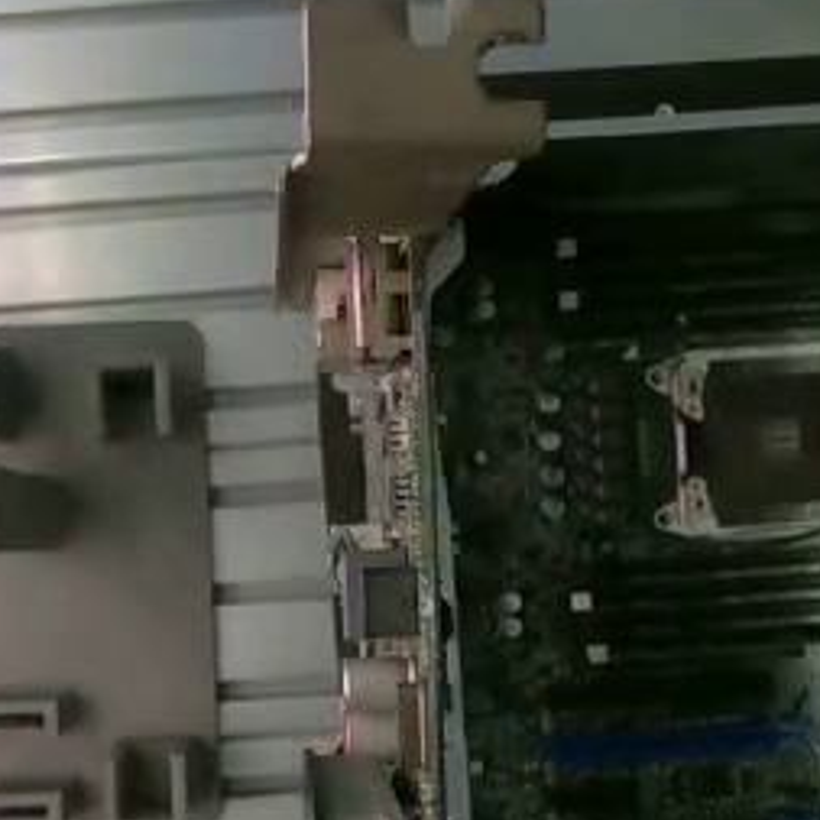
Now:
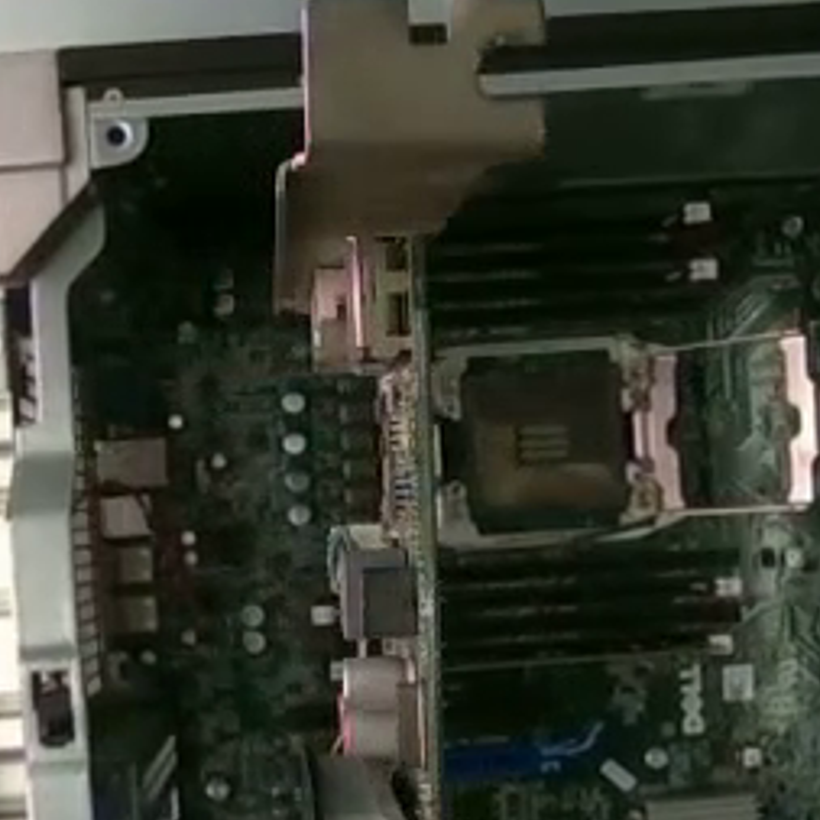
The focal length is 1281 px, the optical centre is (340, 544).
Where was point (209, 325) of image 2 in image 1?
[463, 329]
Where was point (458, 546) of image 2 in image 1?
[699, 537]
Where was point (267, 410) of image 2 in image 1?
[521, 409]
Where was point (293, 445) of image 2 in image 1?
[548, 442]
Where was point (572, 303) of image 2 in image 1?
[805, 309]
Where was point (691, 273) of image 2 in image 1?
out of view
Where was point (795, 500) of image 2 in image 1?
out of view
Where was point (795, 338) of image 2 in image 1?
out of view
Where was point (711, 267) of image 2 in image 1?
out of view
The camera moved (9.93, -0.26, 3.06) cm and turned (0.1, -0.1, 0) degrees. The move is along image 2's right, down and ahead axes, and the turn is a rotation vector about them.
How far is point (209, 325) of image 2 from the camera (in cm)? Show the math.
In image 1: (463, 329)
Lens distortion: small
Corrected for the turn = (463, 329) rotated by (-0.1, 0.1, 0) degrees = (465, 331)
Disparity in x = 465 − 209 = 256 px
Pixels from centre = 465 − 340 = 125 px
Depth = (focal length × move right − pixels from centre × move ahead) ÷ disparity = (1281 × 9.93 − 125 × 3.06) ÷ 256 = (12720.33 − 382.5) ÷ 256 = 12337.83 ÷ 256 = 48.2 cm
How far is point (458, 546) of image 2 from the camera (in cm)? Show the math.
In image 1: (699, 537)
Lens distortion: small
Corrected for the turn = (699, 537) rotated by (-0.1, 0.1, 0) degrees = (701, 539)
Disparity in x = 701 − 458 = 243 px
Pixels from centre = 701 − 340 = 361 px
Depth = (focal length × move right − pixels from centre × move ahead) ÷ disparity = (1281 × 9.93 − 361 × 3.06) ÷ 243 = (12720.33 − 1104.66) ÷ 243 = 11615.67 ÷ 243 = 47.8 cm
